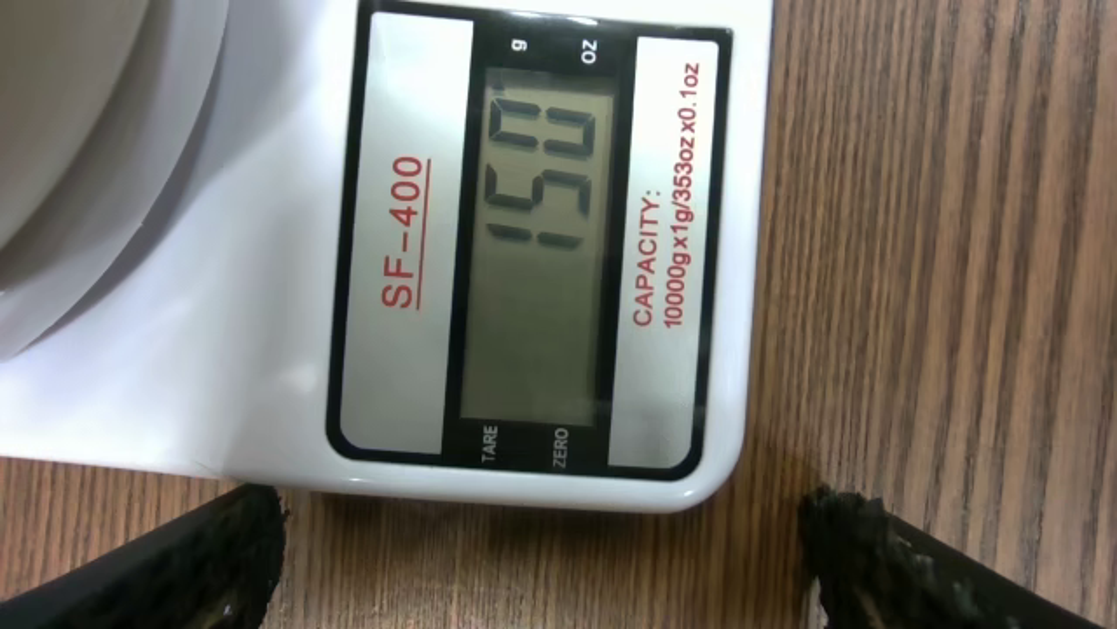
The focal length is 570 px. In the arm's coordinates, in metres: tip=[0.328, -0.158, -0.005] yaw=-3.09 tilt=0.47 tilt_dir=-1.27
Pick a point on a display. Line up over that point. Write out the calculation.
Display: pixel (536, 262)
Going straight down, the gripper lands at: (559, 502)
Gap right in the picture ≈ -0.001 m
Gap up in the picture ≈ 0.042 m
Picture right, in the arm's axes = (cos(yaw), sin(yaw)) = (cos(-3.09), sin(-3.09)) = (-0.999, -0.052)
Picture up, in the arm's axes = (-sin(yaw), cos(yaw)) = (0.052, -0.999)
Move = gap right * picture right + gap up * picture up = -0.001 * (-0.999, -0.052) + 0.042 * (0.052, -0.999) = (0.003, -0.042) m
Goal = tip + move = (0.328, -0.158) + (0.003, -0.042) = (0.331, -0.200) m
Distance to move = sqrt(0.003^2 + (-0.042)^2) = 0.042 m
Already lined up (within 0.02 m)? 0.042 >= 0.02, so no
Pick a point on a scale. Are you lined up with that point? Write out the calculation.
Scale: pixel (424, 313)
Going straight down, the gripper lands at: (559, 502)
Gap right in the picture ≈ -0.017 m
Gap up in the picture ≈ 0.035 m
Picture right, in the arm's axes = (cos(yaw), sin(yaw)) = (cos(-3.09), sin(-3.09)) = (-0.999, -0.052)
Picture up, in the arm's axes = (-sin(yaw), cos(yaw)) = (0.052, -0.999)
Move = gap right * picture right + gap up * picture up = -0.017 * (-0.999, -0.052) + 0.035 * (0.052, -0.999) = (0.019, -0.034) m
Goal = tip + move = (0.328, -0.158) + (0.019, -0.034) = (0.347, -0.192) m
Distance to move = sqrt(0.019^2 + (-0.034)^2) = 0.039 m
Lined up (within 0.02 m)? 0.039 >= 0.02, so no
